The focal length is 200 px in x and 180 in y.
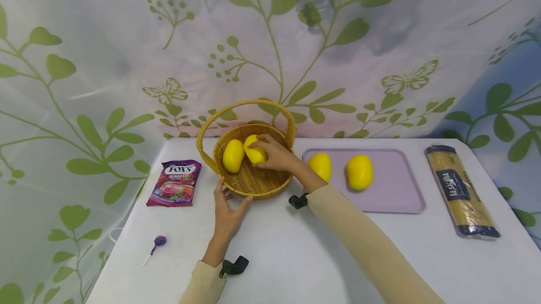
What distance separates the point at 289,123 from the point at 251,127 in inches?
7.40

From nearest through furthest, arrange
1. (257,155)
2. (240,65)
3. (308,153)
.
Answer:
(240,65)
(257,155)
(308,153)

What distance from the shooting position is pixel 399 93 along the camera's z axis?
515mm

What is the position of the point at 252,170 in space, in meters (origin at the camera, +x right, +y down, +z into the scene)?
(-0.045, 0.060, 0.616)

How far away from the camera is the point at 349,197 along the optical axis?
1.719ft

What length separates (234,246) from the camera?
481mm

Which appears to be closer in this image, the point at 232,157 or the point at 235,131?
the point at 232,157

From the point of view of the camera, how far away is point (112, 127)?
0.562 m

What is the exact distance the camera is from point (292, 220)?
0.526 metres

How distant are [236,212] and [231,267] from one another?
12.8 cm

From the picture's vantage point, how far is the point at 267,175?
0.599 metres

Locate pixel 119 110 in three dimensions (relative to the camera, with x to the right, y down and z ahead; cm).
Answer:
(-40.7, -13.1, 54.9)

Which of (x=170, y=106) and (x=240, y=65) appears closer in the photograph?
(x=240, y=65)

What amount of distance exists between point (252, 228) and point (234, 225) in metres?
0.051

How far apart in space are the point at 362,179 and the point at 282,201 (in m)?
0.226

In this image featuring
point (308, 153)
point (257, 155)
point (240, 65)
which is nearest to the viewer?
point (240, 65)

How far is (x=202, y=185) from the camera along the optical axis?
0.603 meters

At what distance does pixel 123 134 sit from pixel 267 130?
0.437 meters

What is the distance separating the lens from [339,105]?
56.3 cm

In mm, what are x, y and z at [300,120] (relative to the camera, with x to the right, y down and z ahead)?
(105, -112, 614)

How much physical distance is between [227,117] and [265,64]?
0.741ft

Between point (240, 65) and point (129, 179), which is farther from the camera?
point (129, 179)

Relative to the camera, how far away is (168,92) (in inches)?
20.98
